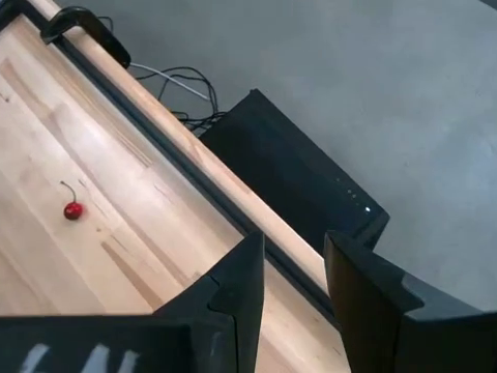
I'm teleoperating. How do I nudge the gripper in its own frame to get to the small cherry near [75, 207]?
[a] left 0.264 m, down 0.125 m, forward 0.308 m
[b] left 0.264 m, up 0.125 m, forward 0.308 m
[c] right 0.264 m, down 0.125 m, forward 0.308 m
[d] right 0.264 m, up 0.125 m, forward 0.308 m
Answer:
a
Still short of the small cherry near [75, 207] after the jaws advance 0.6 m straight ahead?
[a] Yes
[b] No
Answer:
b
